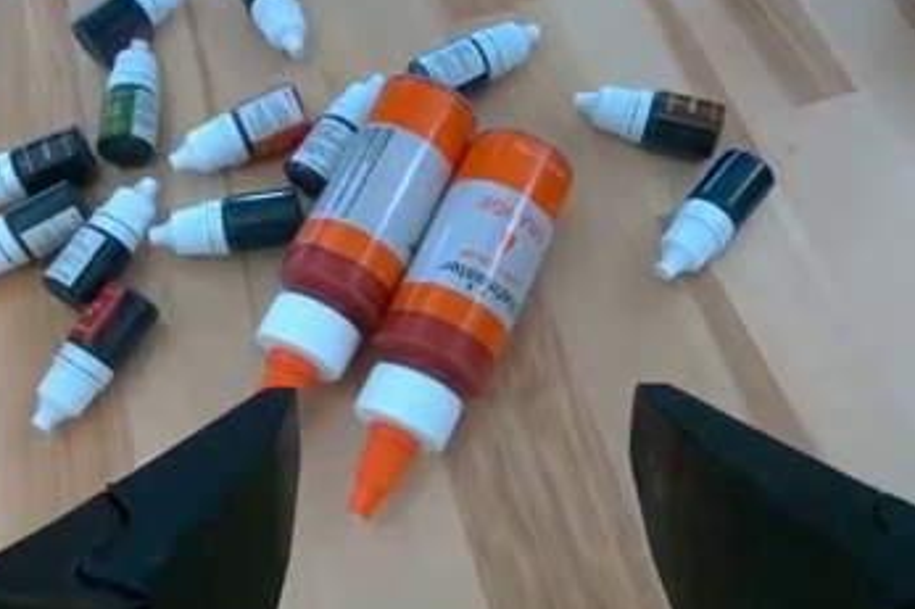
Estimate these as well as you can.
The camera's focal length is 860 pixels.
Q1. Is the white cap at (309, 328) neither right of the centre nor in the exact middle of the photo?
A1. yes

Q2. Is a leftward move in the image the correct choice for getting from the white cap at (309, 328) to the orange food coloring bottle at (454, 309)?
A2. no

